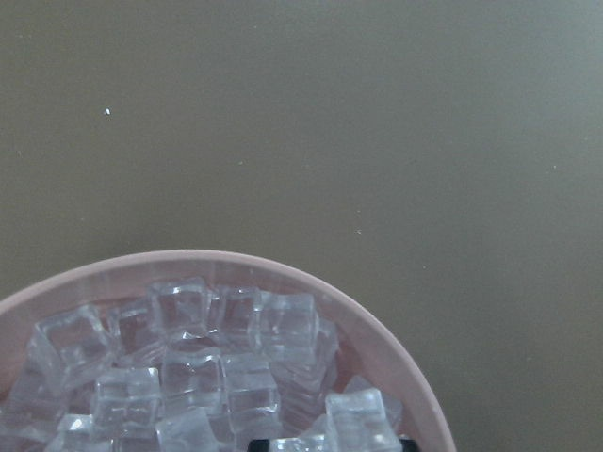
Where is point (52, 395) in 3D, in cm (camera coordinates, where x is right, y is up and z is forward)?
(-9.7, -6.5, 17.0)

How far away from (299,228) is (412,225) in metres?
0.08

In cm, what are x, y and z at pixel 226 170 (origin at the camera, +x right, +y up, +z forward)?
(-4.7, 3.6, 27.1)

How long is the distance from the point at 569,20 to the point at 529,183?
16.8cm

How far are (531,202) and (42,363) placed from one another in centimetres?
34.2

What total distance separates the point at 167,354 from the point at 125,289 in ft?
0.21

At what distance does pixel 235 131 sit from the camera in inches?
10.87

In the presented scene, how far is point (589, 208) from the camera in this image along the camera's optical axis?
0.37 m

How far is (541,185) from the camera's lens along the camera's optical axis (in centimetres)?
35.3

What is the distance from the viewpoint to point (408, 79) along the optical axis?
1.065 feet

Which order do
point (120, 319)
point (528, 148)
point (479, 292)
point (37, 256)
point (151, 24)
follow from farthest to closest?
point (528, 148), point (479, 292), point (151, 24), point (37, 256), point (120, 319)

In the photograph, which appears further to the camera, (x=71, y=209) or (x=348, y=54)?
(x=348, y=54)

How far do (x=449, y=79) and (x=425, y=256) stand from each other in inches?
5.52

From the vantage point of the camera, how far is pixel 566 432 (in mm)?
327

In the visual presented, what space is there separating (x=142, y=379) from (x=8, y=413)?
0.165 ft

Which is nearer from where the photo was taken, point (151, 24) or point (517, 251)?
point (151, 24)

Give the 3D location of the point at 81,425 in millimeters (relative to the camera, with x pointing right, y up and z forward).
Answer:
(-81, -72, 160)

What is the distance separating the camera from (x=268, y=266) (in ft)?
0.86

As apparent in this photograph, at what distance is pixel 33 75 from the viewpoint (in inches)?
9.56

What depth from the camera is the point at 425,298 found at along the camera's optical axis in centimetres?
30.4

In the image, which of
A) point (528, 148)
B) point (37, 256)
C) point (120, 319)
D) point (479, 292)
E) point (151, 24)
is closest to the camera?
point (120, 319)

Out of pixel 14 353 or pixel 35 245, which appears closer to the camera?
pixel 14 353

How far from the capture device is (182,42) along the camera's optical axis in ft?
0.90
